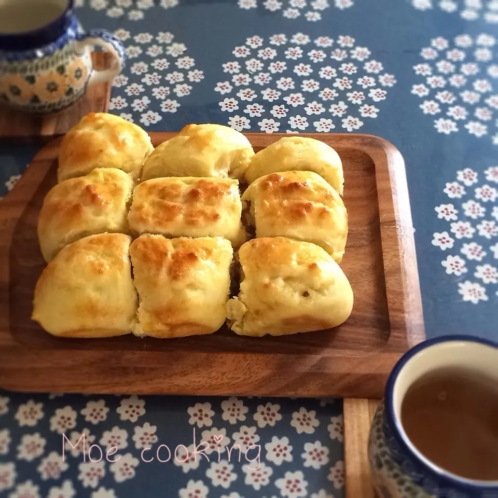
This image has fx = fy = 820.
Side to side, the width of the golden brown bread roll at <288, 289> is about seven centimetres.
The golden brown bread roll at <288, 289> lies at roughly forty-four centimetres from the camera.
